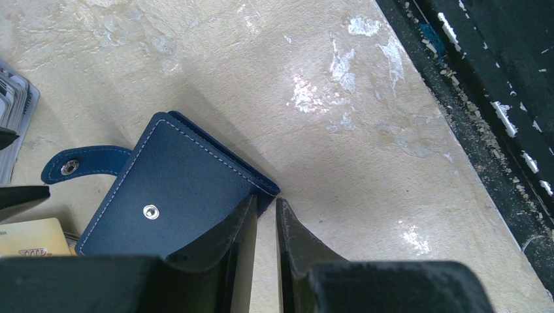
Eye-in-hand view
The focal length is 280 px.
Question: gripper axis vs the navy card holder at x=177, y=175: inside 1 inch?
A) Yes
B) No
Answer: B)

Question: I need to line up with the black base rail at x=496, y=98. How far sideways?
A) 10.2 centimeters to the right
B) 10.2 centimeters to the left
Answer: A)

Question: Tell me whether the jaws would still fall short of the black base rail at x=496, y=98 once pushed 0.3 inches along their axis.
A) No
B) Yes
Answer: B)

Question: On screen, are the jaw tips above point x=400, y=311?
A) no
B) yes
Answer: B)

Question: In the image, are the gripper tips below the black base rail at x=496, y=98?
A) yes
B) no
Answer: A)

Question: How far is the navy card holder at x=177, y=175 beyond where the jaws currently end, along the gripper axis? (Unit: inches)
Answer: 0.4 inches.

